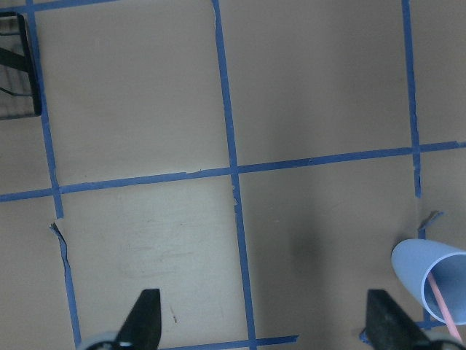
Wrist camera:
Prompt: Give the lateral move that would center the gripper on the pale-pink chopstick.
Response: right 8.3 inches

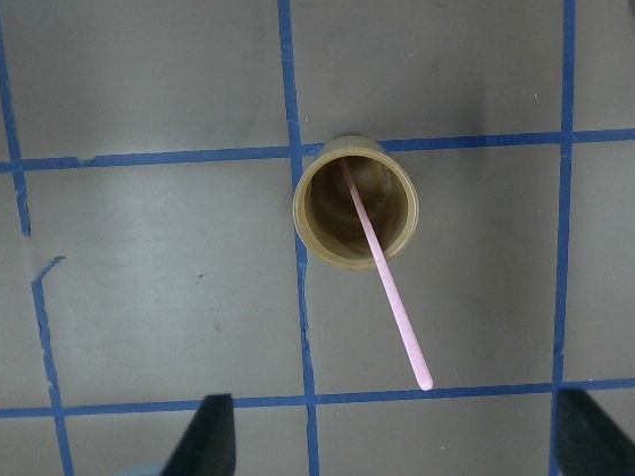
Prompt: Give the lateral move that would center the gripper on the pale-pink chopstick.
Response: right 0.8 inches

